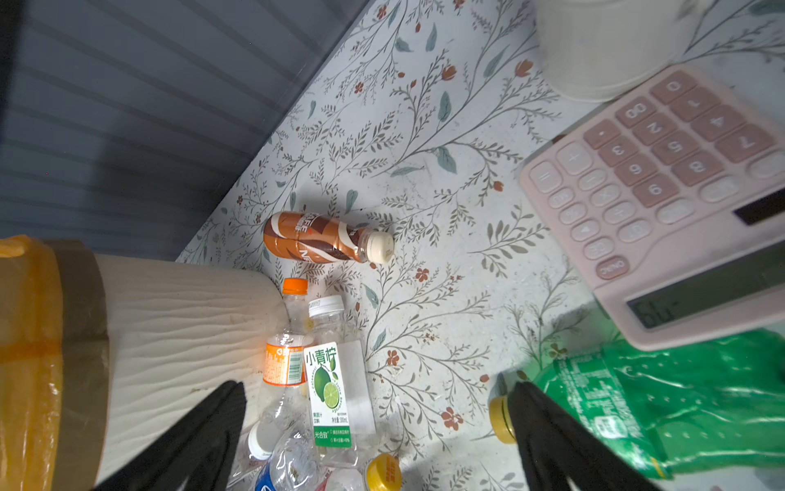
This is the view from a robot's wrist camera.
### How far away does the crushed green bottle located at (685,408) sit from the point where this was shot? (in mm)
148

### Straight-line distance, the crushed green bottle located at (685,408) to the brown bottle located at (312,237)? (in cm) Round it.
30

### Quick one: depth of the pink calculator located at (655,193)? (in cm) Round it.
17

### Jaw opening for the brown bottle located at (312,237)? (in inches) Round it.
2

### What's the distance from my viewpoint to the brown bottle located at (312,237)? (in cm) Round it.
31

